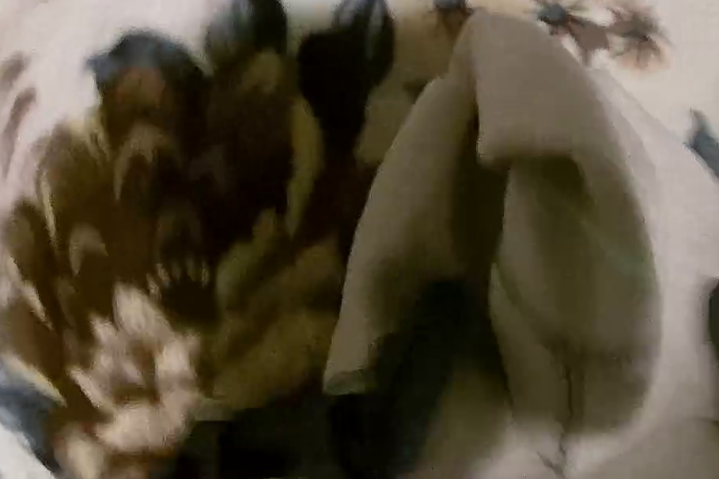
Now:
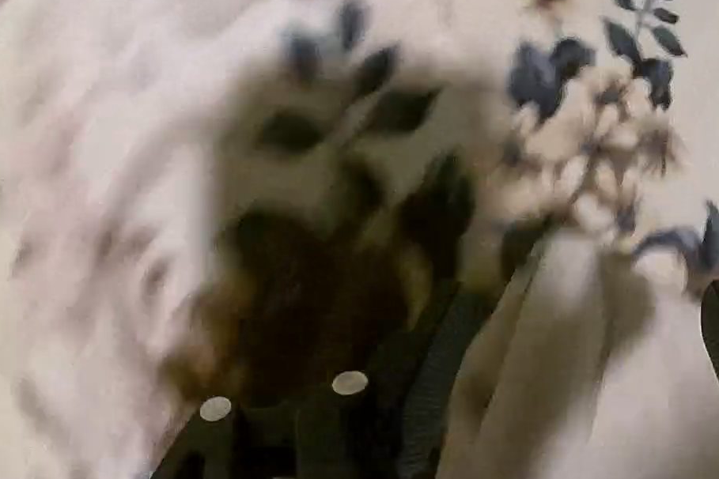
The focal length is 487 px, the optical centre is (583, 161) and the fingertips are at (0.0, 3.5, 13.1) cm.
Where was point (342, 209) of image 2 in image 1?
[232, 39]
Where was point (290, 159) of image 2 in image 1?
out of view
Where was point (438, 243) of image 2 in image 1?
[345, 99]
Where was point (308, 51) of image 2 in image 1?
out of view
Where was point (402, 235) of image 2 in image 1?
[295, 81]
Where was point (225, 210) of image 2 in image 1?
[105, 29]
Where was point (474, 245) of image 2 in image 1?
[386, 109]
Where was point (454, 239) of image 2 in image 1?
[364, 93]
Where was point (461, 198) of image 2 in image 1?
[380, 47]
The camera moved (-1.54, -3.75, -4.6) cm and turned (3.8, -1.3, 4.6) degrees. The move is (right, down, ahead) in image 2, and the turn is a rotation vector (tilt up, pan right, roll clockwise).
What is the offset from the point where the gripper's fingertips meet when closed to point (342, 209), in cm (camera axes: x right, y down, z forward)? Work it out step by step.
Match in image 1: (232, 39)
Lens distortion: too large to triangulate
Depth ≈ 16.4 cm
Right of the camera ≈ -8.9 cm
Down from the camera ≈ 1.8 cm
From the fingertips = (right, down, depth) − fingertips = (-8.9, 1.8, 16.4) − (0.0, 3.5, 13.1) = (-8.9, -1.7, 3.3) cm
Between the fingers? no
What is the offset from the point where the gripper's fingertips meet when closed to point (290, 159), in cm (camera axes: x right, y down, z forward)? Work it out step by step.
Match in image 1: out of view, so can't triangulate
Depth ≈ 15.4 cm
Right of the camera ≈ -10.7 cm
Down from the camera ≈ -0.1 cm
From the fingertips = (right, down, depth) − fingertips = (-10.7, -0.1, 15.4) − (0.0, 3.5, 13.1) = (-10.7, -3.6, 2.3) cm
Between the fingers? no
